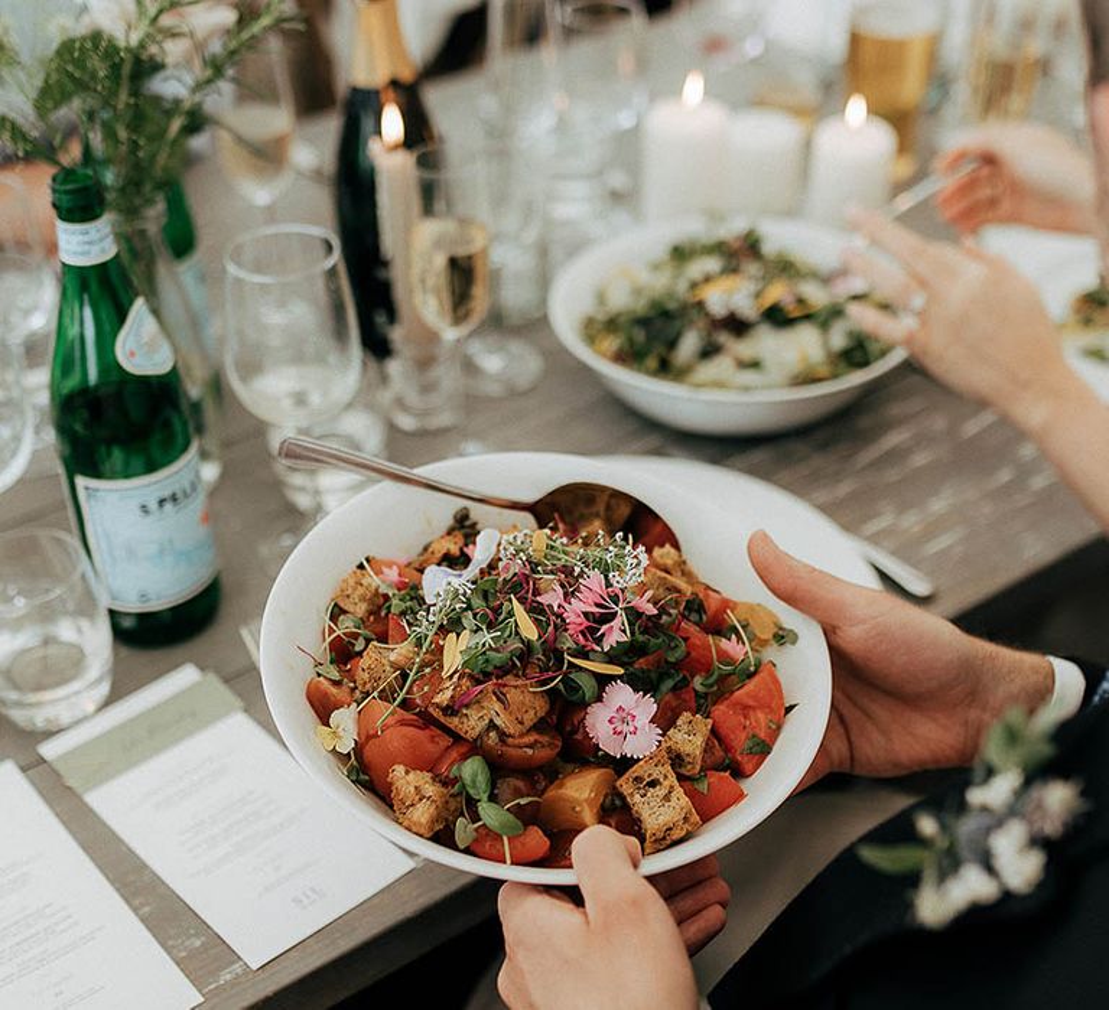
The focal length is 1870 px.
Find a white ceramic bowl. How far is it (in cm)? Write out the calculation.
Position in the image: (420, 523)
Opposite edges: (273, 592), (828, 683)
Apparent size = √((828 - 273)² + (683 - 592)²) = 562 px
True size ≈ 29.1 cm
Distance from the camera = focal length · true size / apparent size = 1870 · 29.1 / 562 = 96.8 cm
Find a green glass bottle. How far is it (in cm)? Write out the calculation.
Position in the image: (124, 433)
Opposite edges: (68, 169), (172, 641)
Apparent size = √((172 - 68)² + (641 - 169)²) = 483 px
True size ≈ 27.4 cm
Distance from the camera = focal length · true size / apparent size = 1870 · 27.4 / 483 = 106.1 cm
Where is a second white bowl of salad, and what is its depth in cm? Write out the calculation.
Position in the image: (721, 322)
Opposite edges: (548, 299), (903, 351)
Apparent size = √((903 - 548)² + (351 - 299)²) = 359 px
True size ≈ 24.5 cm
Distance from the camera = focal length · true size / apparent size = 1870 · 24.5 / 359 = 127.6 cm
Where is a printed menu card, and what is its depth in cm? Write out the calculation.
Position in the image: (224, 813)
Opposite edges: (91, 717), (351, 908)
Apparent size = √((351 - 91)² + (908 - 717)²) = 323 px
True size ≈ 17.1 cm
Distance from the camera = focal length · true size / apparent size = 1870 · 17.1 / 323 = 99.0 cm
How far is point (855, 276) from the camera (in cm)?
130.9
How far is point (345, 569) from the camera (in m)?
0.988
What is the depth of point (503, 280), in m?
1.367
